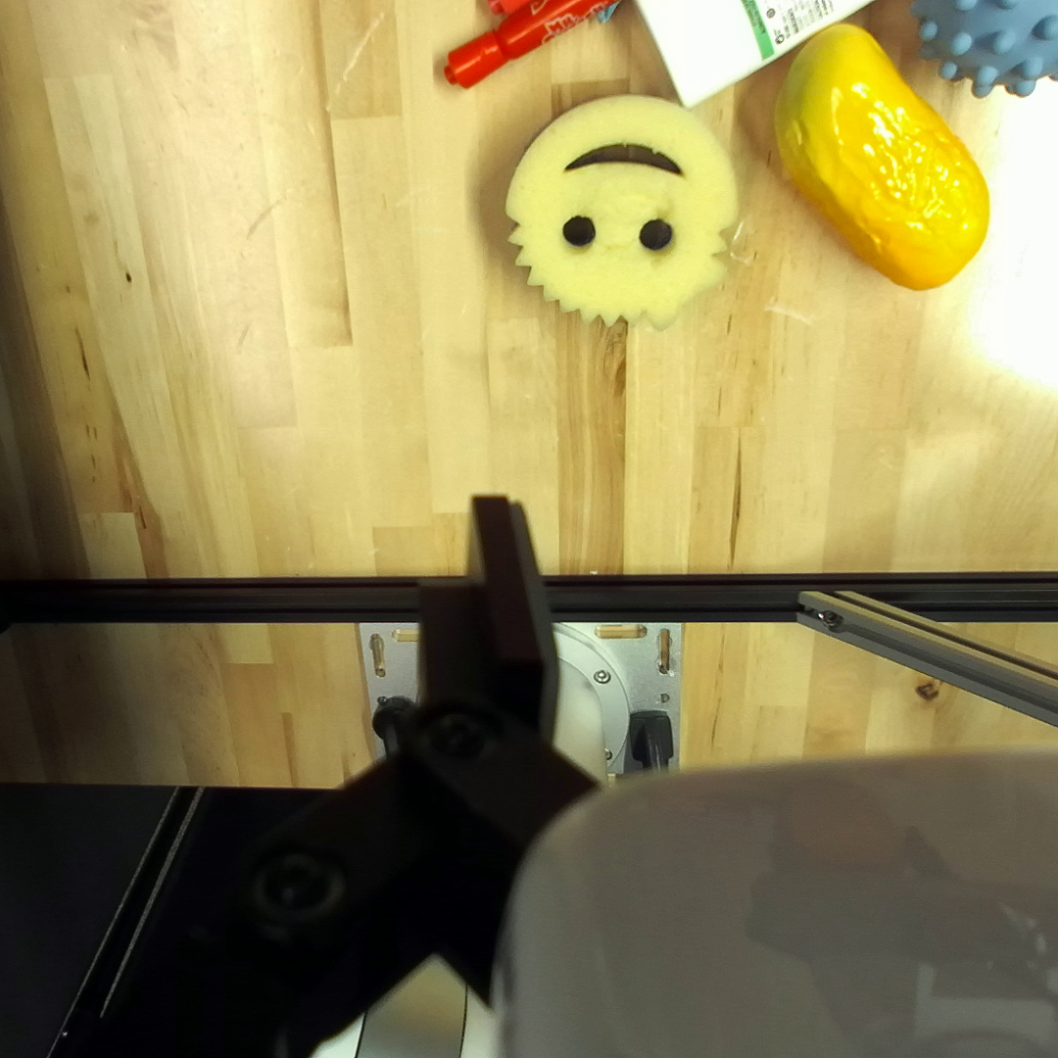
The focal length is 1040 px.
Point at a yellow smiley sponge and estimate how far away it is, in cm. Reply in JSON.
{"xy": [622, 189], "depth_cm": 46.7}
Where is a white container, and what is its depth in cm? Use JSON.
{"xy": [727, 53], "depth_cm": 44.1}
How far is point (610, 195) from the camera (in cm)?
46.8
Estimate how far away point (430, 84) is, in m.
0.490
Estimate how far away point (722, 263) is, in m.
0.507
